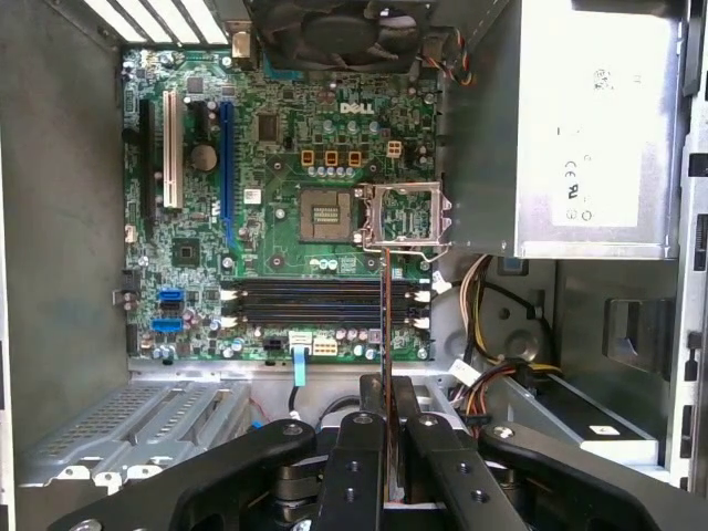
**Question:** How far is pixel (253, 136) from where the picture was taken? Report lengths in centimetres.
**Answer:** 34.3

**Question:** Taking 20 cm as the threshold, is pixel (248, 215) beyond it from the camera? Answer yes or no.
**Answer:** yes

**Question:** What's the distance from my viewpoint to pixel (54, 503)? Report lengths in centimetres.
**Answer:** 21.4

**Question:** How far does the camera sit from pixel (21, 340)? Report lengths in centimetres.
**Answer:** 23.9

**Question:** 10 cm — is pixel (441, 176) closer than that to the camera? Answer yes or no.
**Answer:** no

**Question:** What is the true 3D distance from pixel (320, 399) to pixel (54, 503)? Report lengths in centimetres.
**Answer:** 20.1

